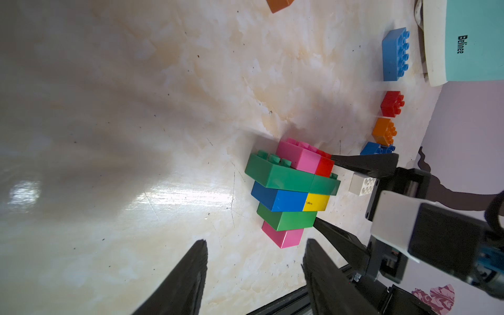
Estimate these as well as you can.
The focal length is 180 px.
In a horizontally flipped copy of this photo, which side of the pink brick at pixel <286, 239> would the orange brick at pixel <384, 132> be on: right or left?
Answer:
left
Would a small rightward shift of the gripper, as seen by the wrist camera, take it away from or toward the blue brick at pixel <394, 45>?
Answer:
toward
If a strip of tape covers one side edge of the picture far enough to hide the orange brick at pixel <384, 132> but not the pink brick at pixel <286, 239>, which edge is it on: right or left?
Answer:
right
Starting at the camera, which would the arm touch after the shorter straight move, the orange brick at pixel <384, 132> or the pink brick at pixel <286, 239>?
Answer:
the pink brick
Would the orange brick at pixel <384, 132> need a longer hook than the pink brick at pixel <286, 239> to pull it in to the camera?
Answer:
yes
